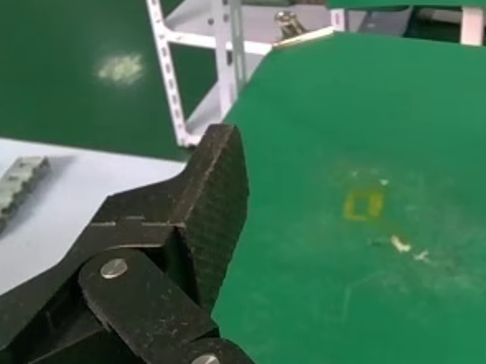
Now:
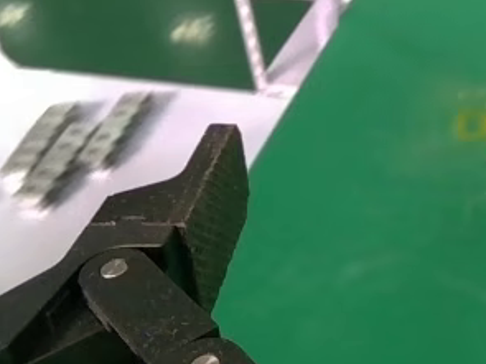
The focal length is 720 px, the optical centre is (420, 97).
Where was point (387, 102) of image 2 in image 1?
[281, 180]
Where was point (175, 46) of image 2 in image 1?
[100, 86]
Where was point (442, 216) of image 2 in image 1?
[324, 301]
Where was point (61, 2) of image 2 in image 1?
out of view
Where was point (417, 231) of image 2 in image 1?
[298, 316]
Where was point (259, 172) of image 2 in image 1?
hidden
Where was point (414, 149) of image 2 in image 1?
[303, 229]
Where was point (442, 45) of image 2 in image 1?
[341, 120]
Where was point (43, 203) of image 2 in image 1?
out of view
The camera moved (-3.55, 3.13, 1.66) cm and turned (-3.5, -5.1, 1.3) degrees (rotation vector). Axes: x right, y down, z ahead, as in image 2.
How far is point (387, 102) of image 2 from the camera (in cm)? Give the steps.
In image 1: (281, 180)
Lens distortion: small
Corrected for the turn = (281, 180) rotated by (3.5, 5.1, -1.3) degrees = (348, 137)
Shift in x = 348 - 387 = -39 px
Pixels from centre = 348 - 420 = -72 px
Depth = (focal length * move right - pixels from centre * move ahead) / shift = (720 * (-3.55) - (-72) * 1.66) / (-39) = (-2556 - (-119.52)) / (-39) = -2436.48 / (-39) = 62.5 cm
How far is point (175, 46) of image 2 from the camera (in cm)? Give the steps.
In image 1: (100, 86)
Lens distortion: small
Corrected for the turn = (100, 86) rotated by (3.5, 5.1, -1.3) degrees = (173, 49)
Shift in y = 49 - 46 = 3 px, too small to triangulate
Depth by eye ≈ 234.0 cm
